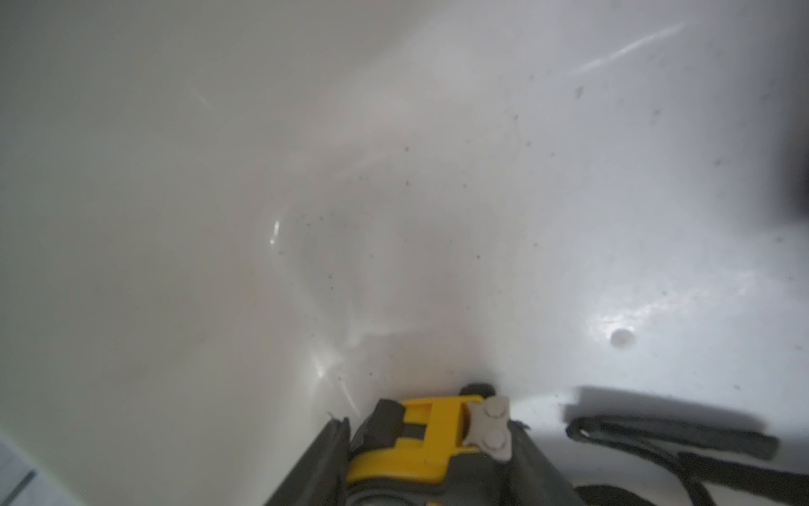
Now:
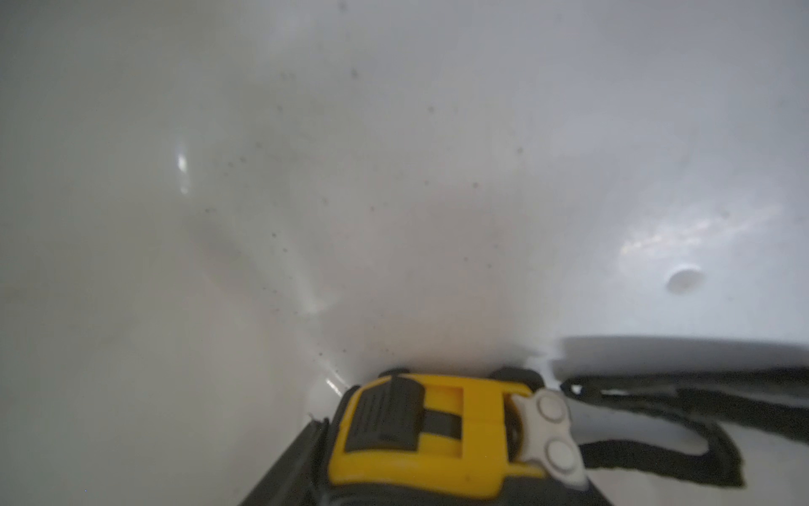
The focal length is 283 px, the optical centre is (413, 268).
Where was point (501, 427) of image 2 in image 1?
moved
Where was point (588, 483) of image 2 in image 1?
on the gripper
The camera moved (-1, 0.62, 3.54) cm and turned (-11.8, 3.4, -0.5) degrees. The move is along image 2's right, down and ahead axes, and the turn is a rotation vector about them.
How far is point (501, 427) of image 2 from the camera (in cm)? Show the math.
In image 1: it moved, so can't triangulate
Depth ~ 6.4 cm
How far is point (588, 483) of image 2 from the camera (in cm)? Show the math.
In image 1: it moves with the camera, so can't triangulate
Depth ~ 6.2 cm
